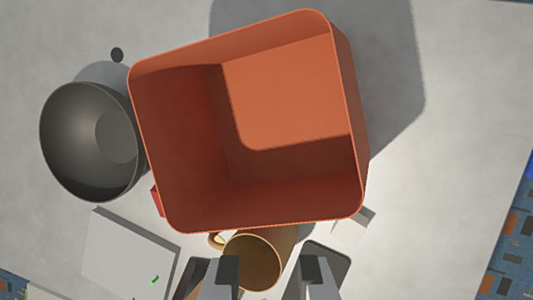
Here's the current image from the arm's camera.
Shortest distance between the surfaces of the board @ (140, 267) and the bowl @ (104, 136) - 62 millimetres
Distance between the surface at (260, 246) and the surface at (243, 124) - 198 millimetres
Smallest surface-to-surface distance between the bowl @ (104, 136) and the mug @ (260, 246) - 144 millimetres
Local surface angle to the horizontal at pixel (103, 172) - 36 degrees
